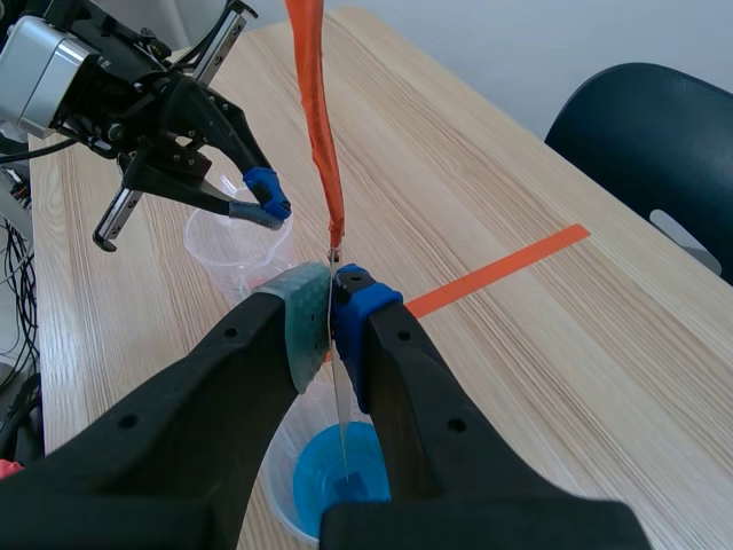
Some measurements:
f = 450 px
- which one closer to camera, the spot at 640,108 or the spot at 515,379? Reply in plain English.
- Looks like the spot at 515,379.
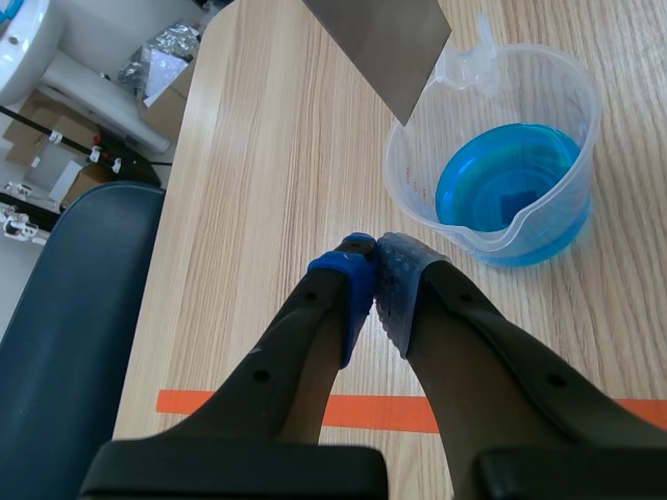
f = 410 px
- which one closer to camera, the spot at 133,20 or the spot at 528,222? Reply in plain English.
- Looks like the spot at 528,222.
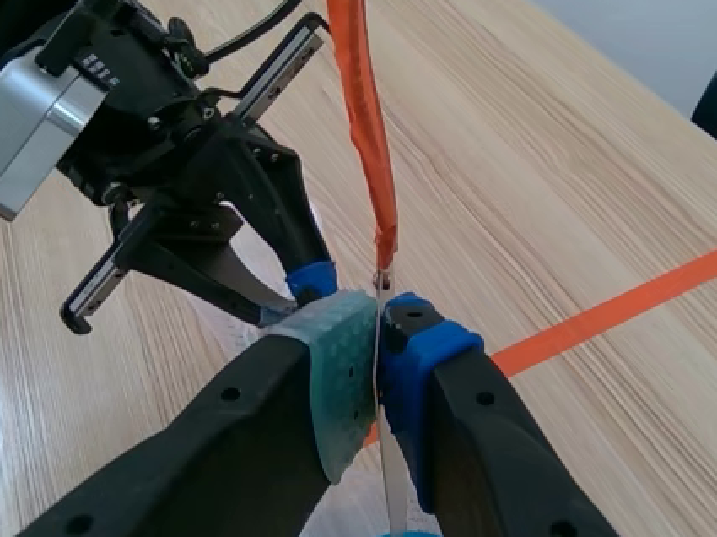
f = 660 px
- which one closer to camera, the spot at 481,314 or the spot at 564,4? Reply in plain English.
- Looks like the spot at 481,314.
